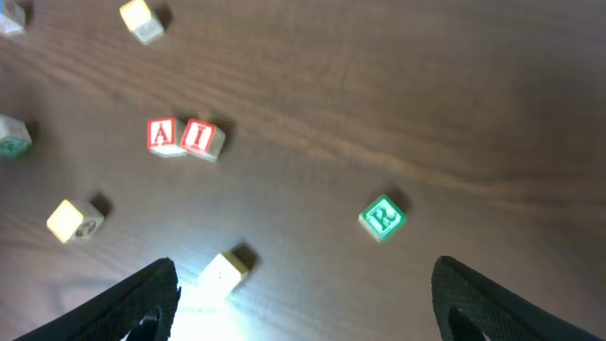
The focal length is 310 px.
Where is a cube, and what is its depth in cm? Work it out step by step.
Location: (74, 222)
Edge pixels: (58, 208), (91, 235)
Apparent size = √((91 − 58)² + (235 − 208)²) = 43 px
True size ≈ 4.1 cm
Depth = focal length × true size ÷ apparent size = 310 × 4.1 ÷ 43 = 29.6 cm
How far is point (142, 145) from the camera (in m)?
0.34
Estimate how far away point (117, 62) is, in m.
0.37
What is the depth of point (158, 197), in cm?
33.2
